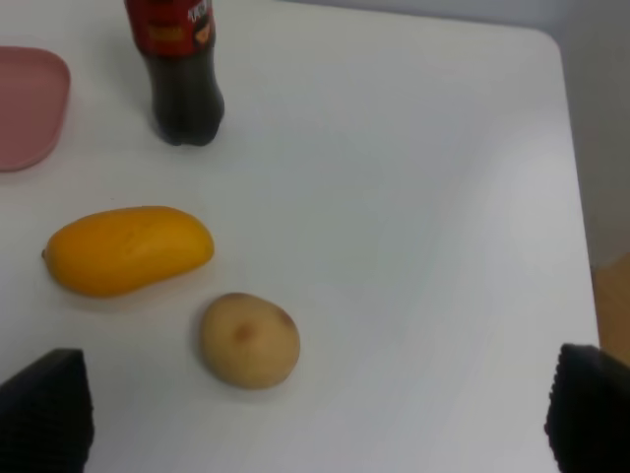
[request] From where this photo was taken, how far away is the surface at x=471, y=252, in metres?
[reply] 0.518 metres.
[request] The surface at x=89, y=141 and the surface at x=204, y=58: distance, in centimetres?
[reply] 15.0 centimetres.
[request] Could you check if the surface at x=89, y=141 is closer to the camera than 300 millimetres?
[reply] No.
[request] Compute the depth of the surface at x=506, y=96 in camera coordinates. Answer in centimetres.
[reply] 61.6 centimetres.
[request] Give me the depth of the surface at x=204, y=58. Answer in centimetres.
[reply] 45.7 centimetres.
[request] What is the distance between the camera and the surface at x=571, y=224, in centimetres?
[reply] 54.3 centimetres.
